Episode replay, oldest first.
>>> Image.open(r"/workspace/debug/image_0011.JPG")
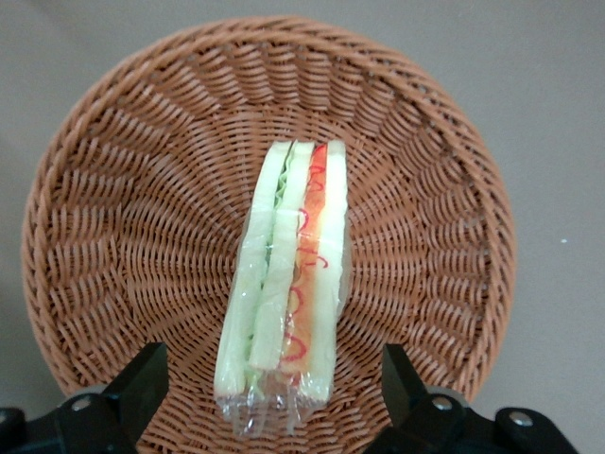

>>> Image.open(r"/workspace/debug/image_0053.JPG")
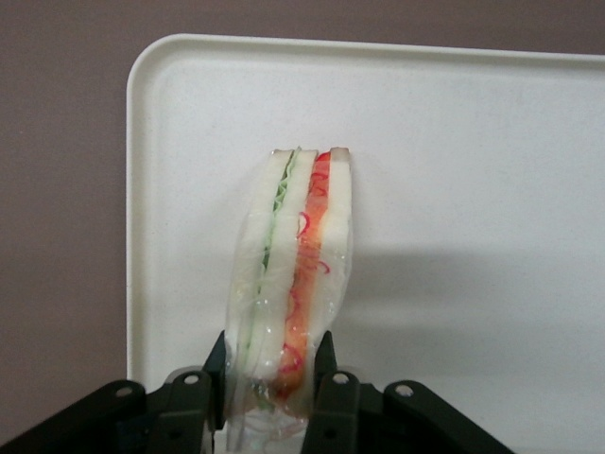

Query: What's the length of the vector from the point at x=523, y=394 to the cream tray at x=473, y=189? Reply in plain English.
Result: I'd say 13.9 cm.
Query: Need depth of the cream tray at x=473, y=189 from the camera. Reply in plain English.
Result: Close to 22.6 cm.
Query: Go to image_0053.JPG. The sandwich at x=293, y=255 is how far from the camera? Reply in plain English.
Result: Approximately 15.4 cm.
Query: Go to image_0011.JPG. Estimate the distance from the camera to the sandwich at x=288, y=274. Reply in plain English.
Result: That's 16.8 cm.
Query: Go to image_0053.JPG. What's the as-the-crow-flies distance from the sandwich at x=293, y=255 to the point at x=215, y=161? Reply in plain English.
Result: Around 10.2 cm, point to point.
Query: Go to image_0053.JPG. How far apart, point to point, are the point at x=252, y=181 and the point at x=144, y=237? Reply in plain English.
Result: 7.7 cm or so.
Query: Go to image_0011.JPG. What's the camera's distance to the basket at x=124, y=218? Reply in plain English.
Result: The basket at x=124, y=218 sits about 25.9 cm away.
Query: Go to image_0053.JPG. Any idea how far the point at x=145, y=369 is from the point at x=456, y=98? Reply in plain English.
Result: Approximately 25.9 cm.
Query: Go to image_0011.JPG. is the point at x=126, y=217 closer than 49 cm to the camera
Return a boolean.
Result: true
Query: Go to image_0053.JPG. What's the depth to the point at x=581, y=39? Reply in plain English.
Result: Looks like 21.8 cm.
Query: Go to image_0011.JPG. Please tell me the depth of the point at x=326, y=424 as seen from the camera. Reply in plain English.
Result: The camera is 25.3 cm from the point at x=326, y=424.
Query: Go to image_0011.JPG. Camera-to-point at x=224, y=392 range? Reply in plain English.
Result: It's 14.8 cm away.
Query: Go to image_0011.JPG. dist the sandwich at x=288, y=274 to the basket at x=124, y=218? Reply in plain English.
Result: Just about 15.3 cm.
